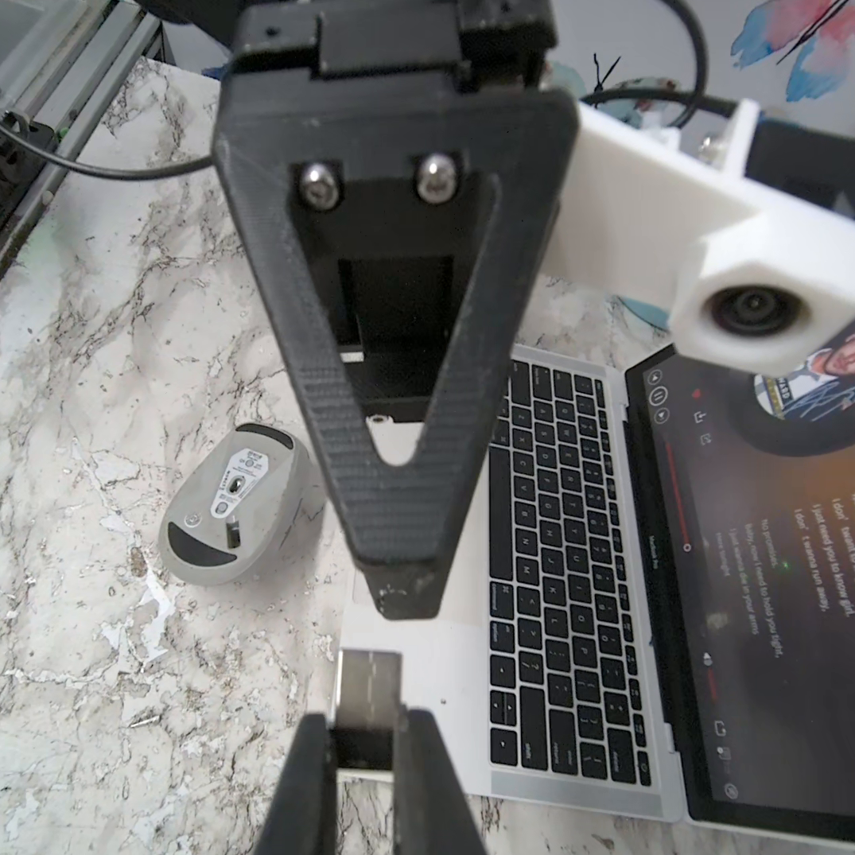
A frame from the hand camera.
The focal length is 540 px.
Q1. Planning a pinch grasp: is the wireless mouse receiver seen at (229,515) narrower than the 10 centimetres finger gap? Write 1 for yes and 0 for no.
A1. 1

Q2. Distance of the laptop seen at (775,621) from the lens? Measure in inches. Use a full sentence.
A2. Relative to the camera, the laptop seen at (775,621) sits at a depth of 11.8 inches.

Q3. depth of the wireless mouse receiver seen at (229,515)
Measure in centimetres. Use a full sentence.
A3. The range from the camera to the wireless mouse receiver seen at (229,515) is 29.6 centimetres.

